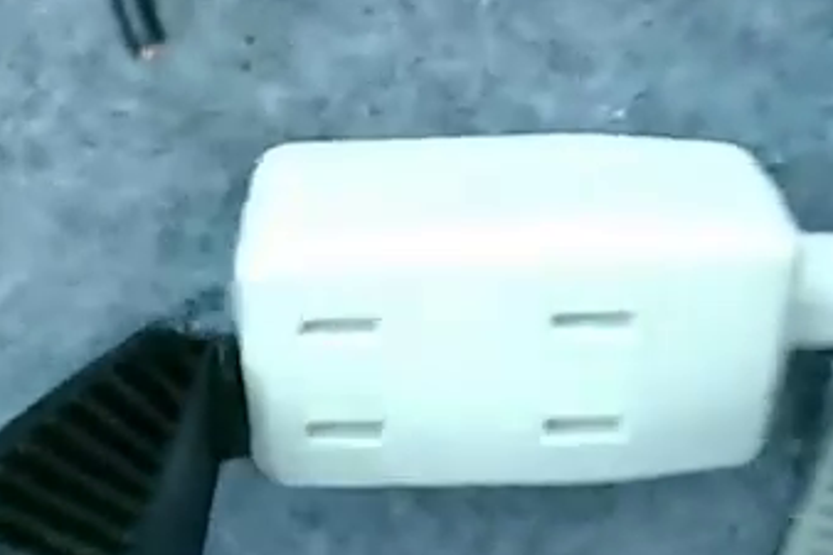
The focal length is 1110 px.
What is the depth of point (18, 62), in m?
0.119
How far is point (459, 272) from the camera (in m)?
0.101
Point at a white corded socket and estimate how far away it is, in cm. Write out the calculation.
Location: (531, 309)
Edge pixels: (542, 137), (550, 482)
Size in pixels = sqrt((550 - 542)**2 + (482 - 137)**2) = 345 px
True size ~ 3.4 cm
Distance = focal length * true size / size in pixels = 1110 * 3.4 / 345 = 10.9 cm
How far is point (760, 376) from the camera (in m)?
0.103
